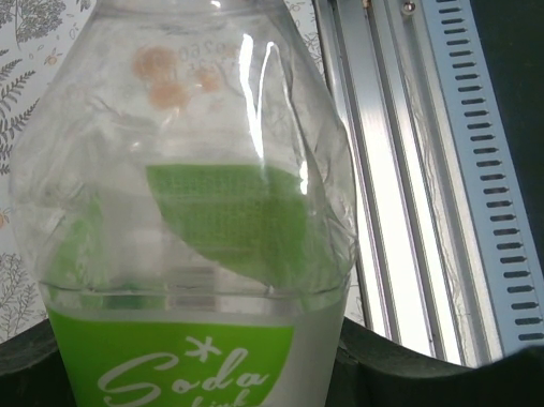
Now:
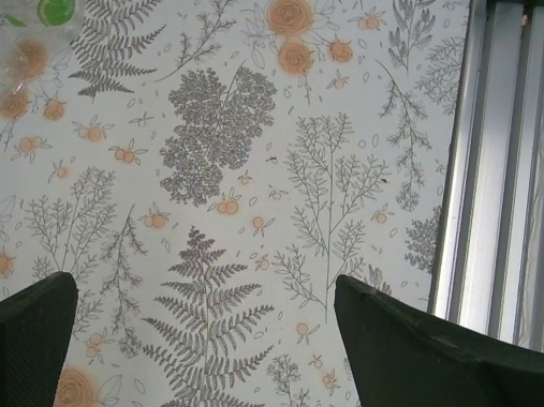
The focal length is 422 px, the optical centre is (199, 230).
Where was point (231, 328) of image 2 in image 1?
hidden
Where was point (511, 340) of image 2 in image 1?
[446, 298]
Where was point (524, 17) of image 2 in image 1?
[364, 0]
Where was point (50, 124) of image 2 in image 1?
out of view
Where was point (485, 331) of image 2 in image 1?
[420, 298]
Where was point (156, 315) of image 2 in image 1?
hidden
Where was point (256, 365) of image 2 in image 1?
hidden
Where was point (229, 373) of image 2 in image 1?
out of view
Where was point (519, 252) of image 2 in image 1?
[427, 212]
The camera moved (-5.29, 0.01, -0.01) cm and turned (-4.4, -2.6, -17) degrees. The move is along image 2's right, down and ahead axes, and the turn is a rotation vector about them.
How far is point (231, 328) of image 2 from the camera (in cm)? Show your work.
In image 1: hidden, so can't triangulate
Depth by eye ≈ 32.4 cm
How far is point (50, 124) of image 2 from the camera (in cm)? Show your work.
In image 1: out of view, so can't triangulate
Depth by eye ≈ 36.4 cm
